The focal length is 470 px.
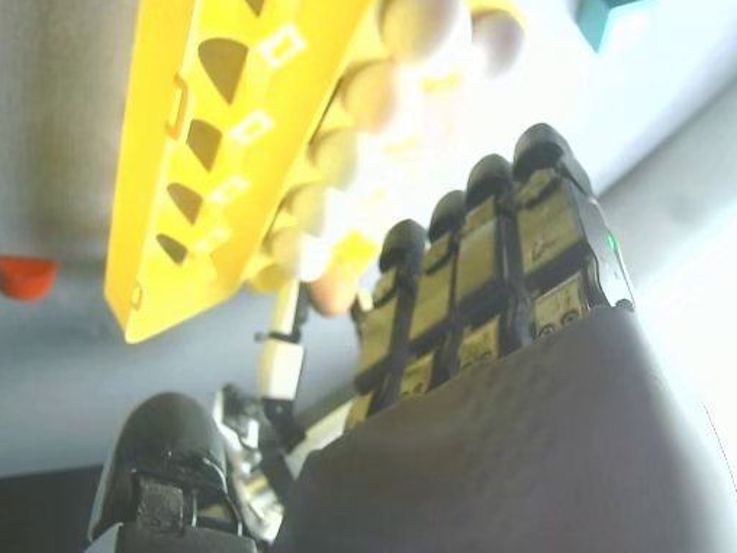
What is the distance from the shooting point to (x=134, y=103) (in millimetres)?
199

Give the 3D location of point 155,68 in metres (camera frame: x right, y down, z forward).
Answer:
(-0.075, -0.073, 0.176)

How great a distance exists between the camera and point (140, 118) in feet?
0.650

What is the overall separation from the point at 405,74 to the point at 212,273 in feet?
0.542

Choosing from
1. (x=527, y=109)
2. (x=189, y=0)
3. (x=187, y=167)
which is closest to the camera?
(x=189, y=0)

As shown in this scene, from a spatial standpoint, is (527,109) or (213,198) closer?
(213,198)

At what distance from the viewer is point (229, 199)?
9.76 inches

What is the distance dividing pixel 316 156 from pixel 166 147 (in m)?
0.089

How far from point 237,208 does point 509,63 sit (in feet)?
0.523

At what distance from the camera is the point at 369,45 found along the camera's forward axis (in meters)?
0.221

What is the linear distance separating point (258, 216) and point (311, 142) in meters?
0.048

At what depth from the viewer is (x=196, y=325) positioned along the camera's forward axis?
0.434 m

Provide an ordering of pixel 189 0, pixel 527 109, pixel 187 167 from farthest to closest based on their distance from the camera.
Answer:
pixel 527 109, pixel 187 167, pixel 189 0

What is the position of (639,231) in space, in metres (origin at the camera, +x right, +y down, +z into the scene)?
(0.380, -0.063, 0.647)

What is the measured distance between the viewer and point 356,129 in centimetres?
24.7

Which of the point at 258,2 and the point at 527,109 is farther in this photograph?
the point at 527,109

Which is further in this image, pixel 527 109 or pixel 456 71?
pixel 527 109

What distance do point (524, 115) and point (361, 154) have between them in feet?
0.687

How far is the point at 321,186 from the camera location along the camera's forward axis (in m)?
0.270

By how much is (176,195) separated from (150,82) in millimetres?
74

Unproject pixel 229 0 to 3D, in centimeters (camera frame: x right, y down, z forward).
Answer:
(-4.6, -9.2, 16.7)

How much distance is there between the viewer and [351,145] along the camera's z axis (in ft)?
0.817

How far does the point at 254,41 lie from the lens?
0.590ft
